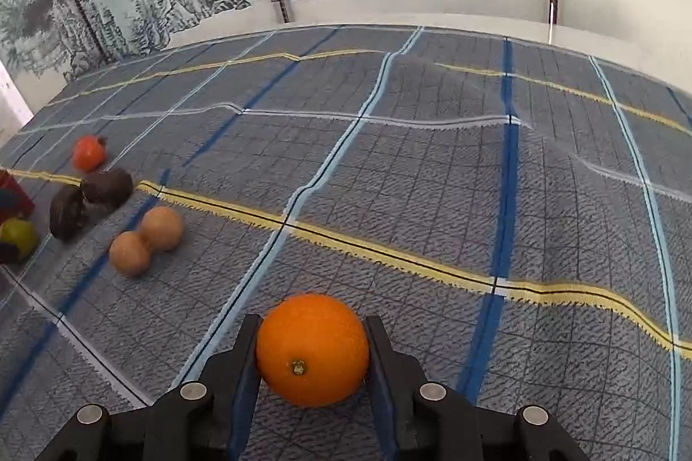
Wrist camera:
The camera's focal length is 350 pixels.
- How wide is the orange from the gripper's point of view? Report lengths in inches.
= 1.3
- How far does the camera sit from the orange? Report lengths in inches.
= 3.6
